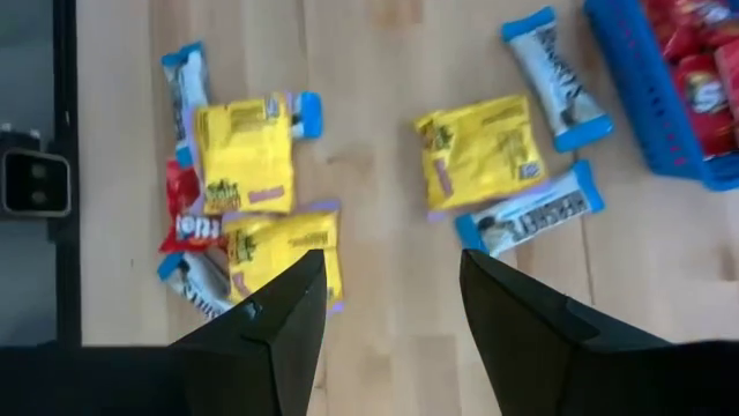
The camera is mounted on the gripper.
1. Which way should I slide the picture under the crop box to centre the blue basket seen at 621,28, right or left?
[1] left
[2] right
1
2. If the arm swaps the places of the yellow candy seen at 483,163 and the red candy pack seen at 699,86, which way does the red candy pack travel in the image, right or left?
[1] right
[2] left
2
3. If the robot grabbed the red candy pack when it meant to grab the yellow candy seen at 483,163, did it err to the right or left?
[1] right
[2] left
1
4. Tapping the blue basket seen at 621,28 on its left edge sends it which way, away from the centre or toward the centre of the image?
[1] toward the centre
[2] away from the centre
2
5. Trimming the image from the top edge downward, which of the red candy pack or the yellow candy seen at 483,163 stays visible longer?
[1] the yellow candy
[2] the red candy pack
1
